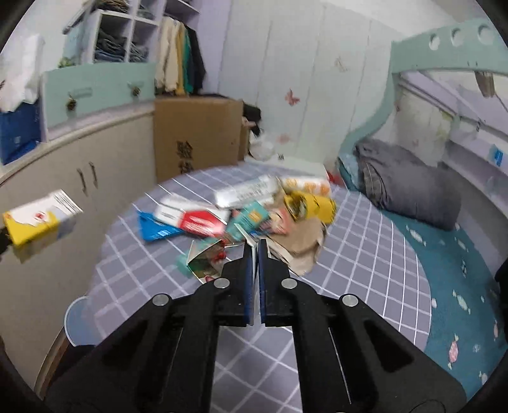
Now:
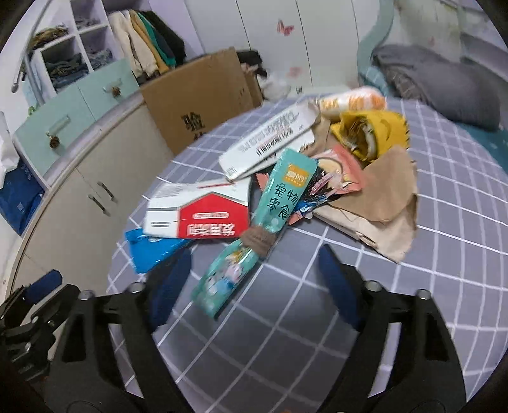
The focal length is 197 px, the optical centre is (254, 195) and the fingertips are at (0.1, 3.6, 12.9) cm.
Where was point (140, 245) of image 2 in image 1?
[148, 223]
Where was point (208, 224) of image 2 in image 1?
[199, 225]
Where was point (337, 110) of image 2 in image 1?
[294, 188]
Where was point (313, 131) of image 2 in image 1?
[273, 196]
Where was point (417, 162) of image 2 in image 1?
[335, 233]
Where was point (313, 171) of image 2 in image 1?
[264, 216]
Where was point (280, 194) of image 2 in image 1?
[244, 222]
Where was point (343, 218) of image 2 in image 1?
[273, 245]
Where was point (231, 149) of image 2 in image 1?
[224, 191]
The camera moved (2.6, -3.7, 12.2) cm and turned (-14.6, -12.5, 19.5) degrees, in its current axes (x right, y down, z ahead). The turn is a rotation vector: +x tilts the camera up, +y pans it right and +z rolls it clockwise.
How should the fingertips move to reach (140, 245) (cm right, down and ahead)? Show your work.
Same point in image 1: (148, 223)
Lens distortion: large, but it mostly cancels out here
With the camera's turn undone = (148, 223) rotated by (14.6, 12.5, -19.5) degrees = (205, 197)
Disparity in x = 205 − 140 = 65 px
Pixels from centre = 205 − 254 = -49 px
Depth = (focal length × move right − pixels from centre × move ahead) ÷ disparity = (197 × 2.6 − (-49) × 12.2) ÷ 65 = (512.2 − (-597.8)) ÷ 65 = 1110 ÷ 65 = 17.1 cm
Right of the camera ≈ -11.6 cm
Down from the camera ≈ 5.1 cm
Offset = (right, down, depth) − fingertips = (-11.6, 5.1, 17.1) − (0.1, 3.6, 12.9) = (-11.7, 1.5, 4.2) cm
Between the fingers? no
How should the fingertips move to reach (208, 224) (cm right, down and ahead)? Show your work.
Same point in image 1: (199, 225)
Lens distortion: small
With the camera's turn undone = (199, 225) rotated by (14.6, 12.5, -19.5) degrees = (247, 184)
Disparity in y = 184 − 224 = -40 px
Pixels from centre = 184 − 195 = -11 px
Depth = (focal length × move down − pixels from centre × move ahead) ÷ disparity = (197 × (-3.7) − (-11) × 12.2) ÷ (-40) = (-728.9 − (-134.2)) ÷ (-40) = -594.7 ÷ (-40) = 14.9 cm
Right of the camera ≈ -3.6 cm
Down from the camera ≈ 2.3 cm
Offset = (right, down, depth) − fingertips = (-3.6, 2.3, 14.9) − (0.1, 3.6, 12.9) = (-3.7, -1.3, 2.0) cm
Between the fingers? no
